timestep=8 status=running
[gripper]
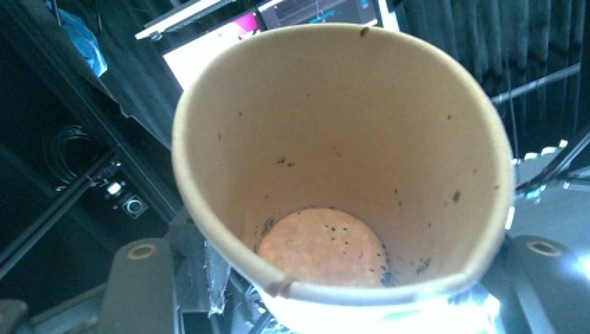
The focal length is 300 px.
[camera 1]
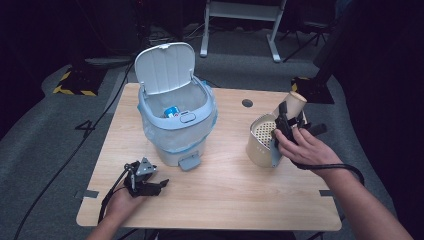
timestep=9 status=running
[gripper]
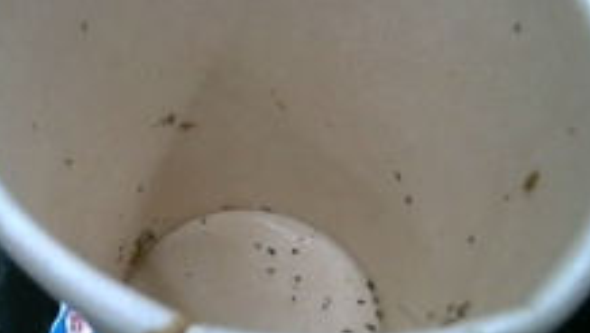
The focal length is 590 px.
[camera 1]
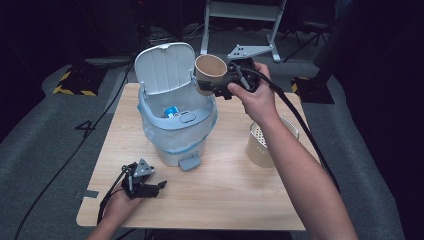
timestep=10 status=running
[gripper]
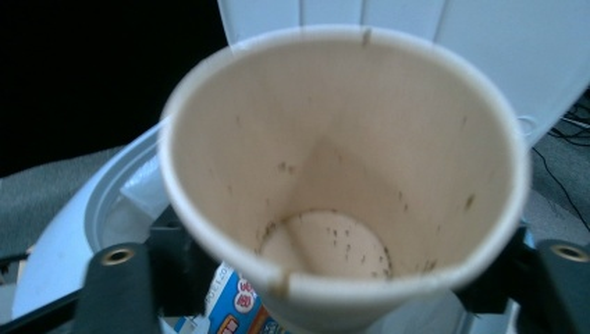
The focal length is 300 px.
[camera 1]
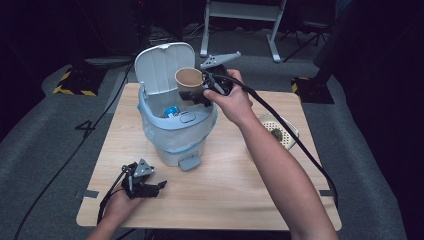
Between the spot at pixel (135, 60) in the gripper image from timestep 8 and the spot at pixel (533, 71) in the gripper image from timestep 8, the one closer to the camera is the spot at pixel (135, 60) in the gripper image from timestep 8.
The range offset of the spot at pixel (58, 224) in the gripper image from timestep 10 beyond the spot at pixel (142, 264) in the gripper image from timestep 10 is 0.07 metres.
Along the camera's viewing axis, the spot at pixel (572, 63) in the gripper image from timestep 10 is 0.10 metres out.
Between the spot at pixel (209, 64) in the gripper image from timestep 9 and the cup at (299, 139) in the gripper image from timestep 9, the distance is 0.03 metres.
